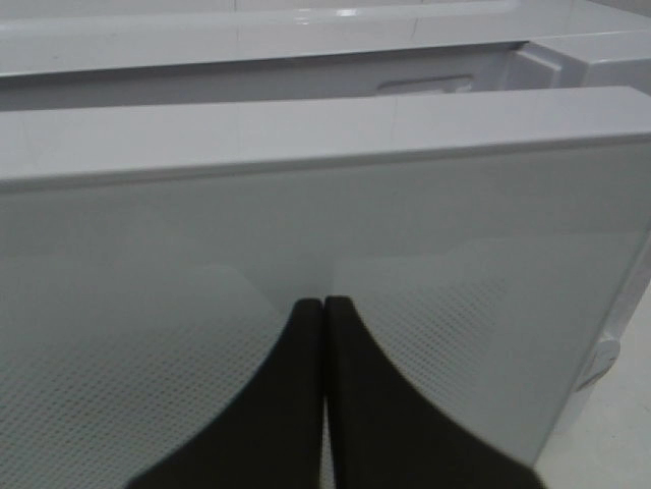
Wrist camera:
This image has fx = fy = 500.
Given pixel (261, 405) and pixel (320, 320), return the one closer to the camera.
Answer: Pixel (261, 405).
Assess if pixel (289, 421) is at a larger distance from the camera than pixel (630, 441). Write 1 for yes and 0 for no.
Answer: 0
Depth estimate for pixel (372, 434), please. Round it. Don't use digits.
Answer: Three inches.
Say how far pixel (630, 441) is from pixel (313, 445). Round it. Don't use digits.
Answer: Thirteen inches.
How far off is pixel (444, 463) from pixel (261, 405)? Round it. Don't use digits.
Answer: One inch.
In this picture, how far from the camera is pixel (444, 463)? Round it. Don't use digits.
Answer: Two inches.
